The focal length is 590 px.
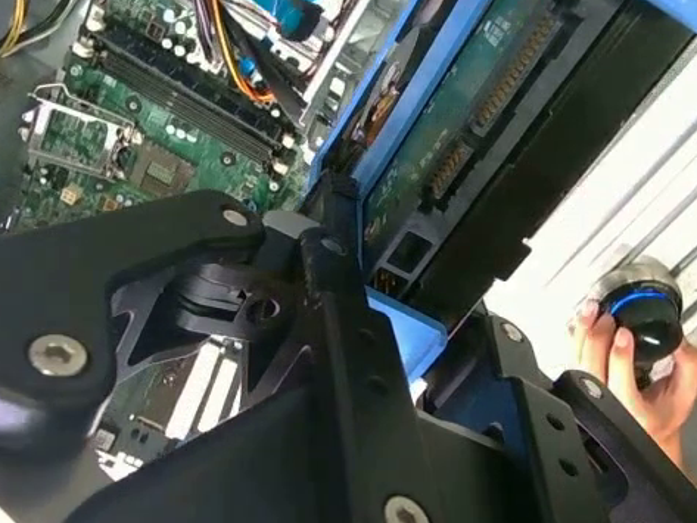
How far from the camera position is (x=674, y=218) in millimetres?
447

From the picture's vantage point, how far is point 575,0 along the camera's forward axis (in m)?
0.098

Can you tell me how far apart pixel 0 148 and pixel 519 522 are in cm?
41.9

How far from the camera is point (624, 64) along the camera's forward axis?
10.0 centimetres

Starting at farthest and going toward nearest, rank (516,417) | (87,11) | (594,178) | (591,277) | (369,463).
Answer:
1. (591,277)
2. (594,178)
3. (87,11)
4. (516,417)
5. (369,463)

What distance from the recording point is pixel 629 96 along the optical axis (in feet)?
0.336

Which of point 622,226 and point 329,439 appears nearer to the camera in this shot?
point 329,439

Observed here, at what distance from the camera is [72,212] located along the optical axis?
0.461m

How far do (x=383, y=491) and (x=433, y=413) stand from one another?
0.063 meters

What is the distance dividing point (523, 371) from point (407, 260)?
3.3 centimetres

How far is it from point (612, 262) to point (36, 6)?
0.460m

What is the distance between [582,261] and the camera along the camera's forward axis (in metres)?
0.474

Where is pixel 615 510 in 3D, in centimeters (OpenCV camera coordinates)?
(4.7, 4.4, 10.2)

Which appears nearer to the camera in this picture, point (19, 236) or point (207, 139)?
point (19, 236)

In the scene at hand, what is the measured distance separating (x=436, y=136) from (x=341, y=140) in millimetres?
70

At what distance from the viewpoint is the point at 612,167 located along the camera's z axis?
0.430m

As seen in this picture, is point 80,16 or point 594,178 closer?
point 80,16

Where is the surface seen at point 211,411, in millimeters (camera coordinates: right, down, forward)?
(-111, 122, 473)

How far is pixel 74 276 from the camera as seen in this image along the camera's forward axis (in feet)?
0.257

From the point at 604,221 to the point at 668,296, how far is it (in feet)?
0.249

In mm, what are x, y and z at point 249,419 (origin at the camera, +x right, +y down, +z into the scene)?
(-13, 21, 76)

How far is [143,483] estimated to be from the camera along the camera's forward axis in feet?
0.203

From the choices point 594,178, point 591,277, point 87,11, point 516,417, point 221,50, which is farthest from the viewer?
point 591,277
